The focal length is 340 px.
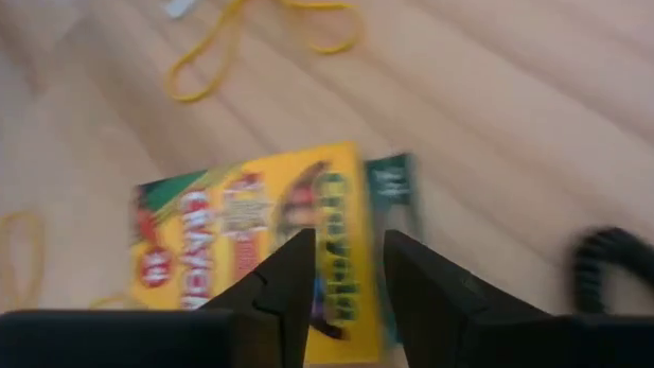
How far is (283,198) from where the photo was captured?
121 mm

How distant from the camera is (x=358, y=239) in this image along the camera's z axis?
110mm

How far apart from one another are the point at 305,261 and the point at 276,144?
8.7 centimetres

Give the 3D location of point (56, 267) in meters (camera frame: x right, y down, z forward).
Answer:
(-0.148, 0.046, 0.184)

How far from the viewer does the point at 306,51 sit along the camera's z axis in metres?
0.168

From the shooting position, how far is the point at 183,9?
202 millimetres

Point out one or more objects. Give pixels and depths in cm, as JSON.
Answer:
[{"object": "box", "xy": [253, 240], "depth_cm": 12.1}]

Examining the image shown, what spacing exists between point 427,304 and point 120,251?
162 mm

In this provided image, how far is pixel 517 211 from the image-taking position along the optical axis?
122 mm

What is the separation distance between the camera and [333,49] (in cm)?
16.3

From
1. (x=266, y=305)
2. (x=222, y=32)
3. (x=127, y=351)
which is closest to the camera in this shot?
(x=127, y=351)

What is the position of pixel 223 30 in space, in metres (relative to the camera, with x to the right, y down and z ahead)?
(-0.058, -0.085, 0.189)

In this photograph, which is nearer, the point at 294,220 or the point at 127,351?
the point at 127,351

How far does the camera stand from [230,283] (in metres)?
0.119

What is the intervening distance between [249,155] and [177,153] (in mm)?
43

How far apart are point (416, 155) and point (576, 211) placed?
58mm

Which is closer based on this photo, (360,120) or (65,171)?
(360,120)

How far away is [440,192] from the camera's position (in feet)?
0.433
